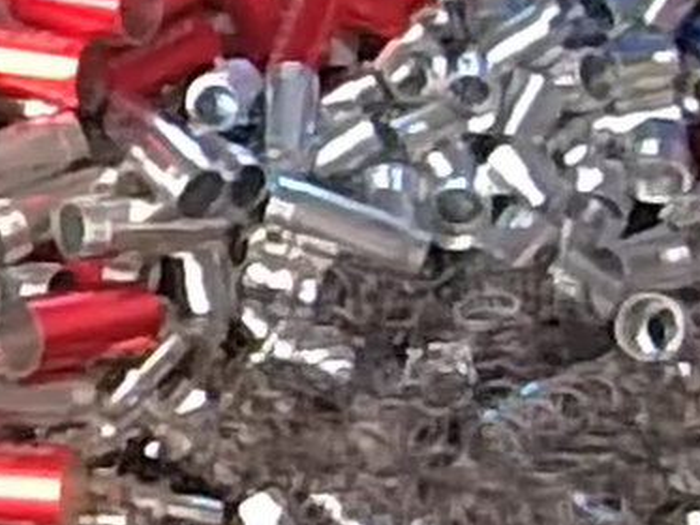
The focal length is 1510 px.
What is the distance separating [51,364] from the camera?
0.60m

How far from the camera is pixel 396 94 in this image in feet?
2.49

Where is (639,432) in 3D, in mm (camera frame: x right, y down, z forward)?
(123, 73, 659)

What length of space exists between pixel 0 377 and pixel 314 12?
0.26 m

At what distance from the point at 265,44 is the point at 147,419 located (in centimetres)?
22.1

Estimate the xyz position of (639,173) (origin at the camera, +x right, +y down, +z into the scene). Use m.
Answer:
(0.141, -0.044, 0.755)

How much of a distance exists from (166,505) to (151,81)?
187mm

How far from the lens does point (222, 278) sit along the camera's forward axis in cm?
64.9

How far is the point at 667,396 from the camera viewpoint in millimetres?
665

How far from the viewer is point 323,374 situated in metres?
0.59

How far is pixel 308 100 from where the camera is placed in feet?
2.23

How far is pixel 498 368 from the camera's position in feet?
2.02

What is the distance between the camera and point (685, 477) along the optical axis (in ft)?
2.20

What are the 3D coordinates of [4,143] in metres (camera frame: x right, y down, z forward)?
(-0.141, -0.049, 0.606)

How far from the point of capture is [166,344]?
601 millimetres
